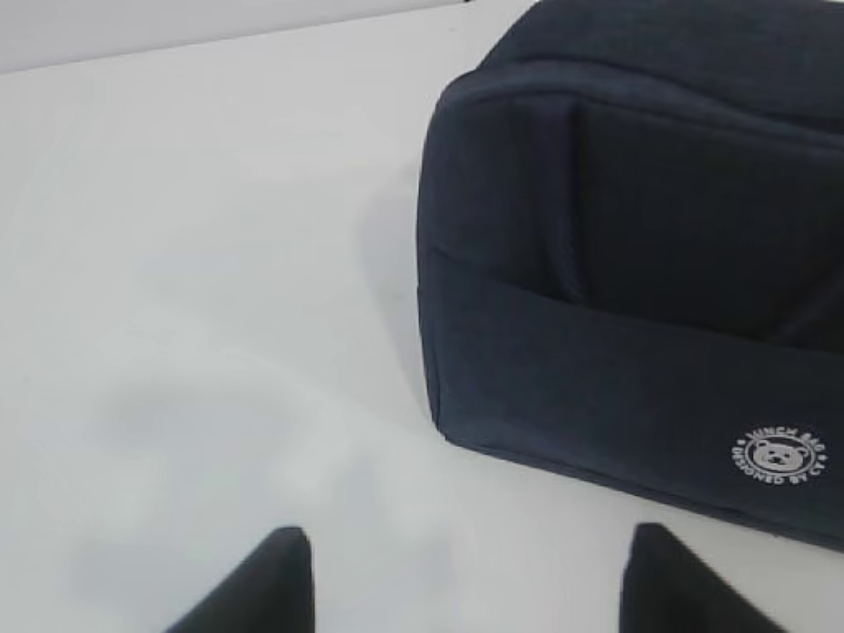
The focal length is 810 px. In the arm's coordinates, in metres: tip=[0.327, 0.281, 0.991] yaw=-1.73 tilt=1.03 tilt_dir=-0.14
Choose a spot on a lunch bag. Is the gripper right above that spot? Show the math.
Lunch bag: pixel (698, 266)
Where the gripper would land: below the image
Error right in the image ≈ 0.077 m
Error up in the image ≈ 0.148 m
Image right, in the arm's axes = (cos(yaw), sin(yaw)) = (cos(-1.73), sin(-1.73)) = (-0.159, -0.987)
Image up, in the arm's axes = (-sin(yaw), cos(yaw)) = (0.987, -0.159)
Move = error right * image right + error up * image up = 0.077 * (-0.159, -0.987) + 0.148 * (0.987, -0.159) = (0.134, -0.100) m
Target = tip + move = (0.327, 0.281) + (0.134, -0.100) = (0.461, 0.181) m
Distance to move = sqrt(0.134^2 + (-0.100)^2) = 0.167 m
Lined up (within 0.02 m)? 0.167 >= 0.02, so no
